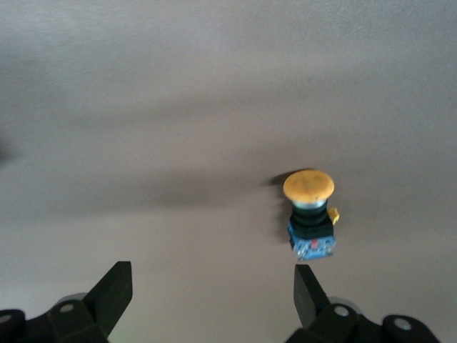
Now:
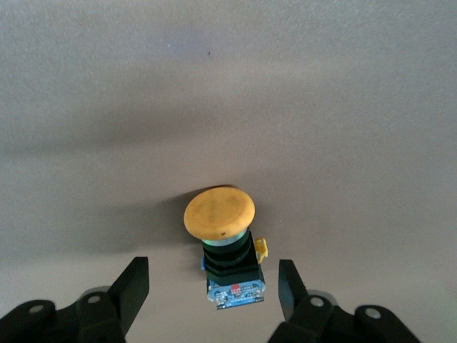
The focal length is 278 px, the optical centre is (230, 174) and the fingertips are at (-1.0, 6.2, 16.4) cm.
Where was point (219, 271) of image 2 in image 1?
[304, 229]
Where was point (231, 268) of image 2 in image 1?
[313, 227]
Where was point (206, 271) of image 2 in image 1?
[293, 230]
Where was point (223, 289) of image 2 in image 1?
[305, 243]
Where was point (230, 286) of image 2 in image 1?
[311, 241]
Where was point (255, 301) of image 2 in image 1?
[326, 256]
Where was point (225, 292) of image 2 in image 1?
[306, 246]
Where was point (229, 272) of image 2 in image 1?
[311, 230]
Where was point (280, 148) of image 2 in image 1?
[349, 138]
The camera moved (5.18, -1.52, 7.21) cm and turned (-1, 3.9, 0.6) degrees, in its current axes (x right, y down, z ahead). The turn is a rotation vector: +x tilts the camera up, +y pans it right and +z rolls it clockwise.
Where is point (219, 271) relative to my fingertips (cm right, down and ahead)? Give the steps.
Same point in image 1: (304, 229)
Lens distortion: small
With the camera's turn undone = (304, 229) rotated by (1, -3.9, -0.6) degrees = (284, 222)
Disparity in x = 284 - 219 = 65 px
Pixels from centre = 284 - 230 = 54 px
Depth = (focal length * move right - pixels from centre * move ahead) / disparity = (278 * 5.18 - 54 * 7.21) / 65 = (1440.04 - 389.34) / 65 = 1050.7 / 65 = 16.2 cm
Right of the camera = (x - centre x) * depth / focal length = (219 - 230) * 16.2 / 278 = -0.6 cm
Down from the camera = (y - centre y) * depth / focal length = (271 - 174) * 16.2 / 278 = 5.7 cm
From the fingertips = (right, down, depth) - fingertips = (-0.6, 5.7, 16.2) - (-1.0, 6.2, 16.4) = (0.4, -0.5, -0.2) cm
If I closed now, would that point be between the fingertips? yes
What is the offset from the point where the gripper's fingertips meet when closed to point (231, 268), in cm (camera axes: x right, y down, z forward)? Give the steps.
Same point in image 1: (313, 227)
Lens distortion: small
With the camera's turn undone = (313, 227) rotated by (1, -3.9, -0.6) degrees = (293, 220)
Disparity in x = 293 - 231 = 62 px
Pixels from centre = 293 - 230 = 63 px
Depth = (focal length * move right - pixels from centre * move ahead) / disparity = (278 * 5.18 - 63 * 7.21) / 62 = (1440.04 - 454.23) / 62 = 985.81 / 62 = 15.9 cm
Right of the camera = (x - centre x) * depth / focal length = (231 - 230) * 15.9 / 278 = 0.1 cm
Down from the camera = (y - centre y) * depth / focal length = (268 - 174) * 15.9 / 278 = 5.4 cm
From the fingertips = (right, down, depth) - fingertips = (0.1, 5.4, 15.9) - (-1.0, 6.2, 16.4) = (1.1, -0.8, -0.5) cm
If I closed now, would that point be between the fingertips? yes
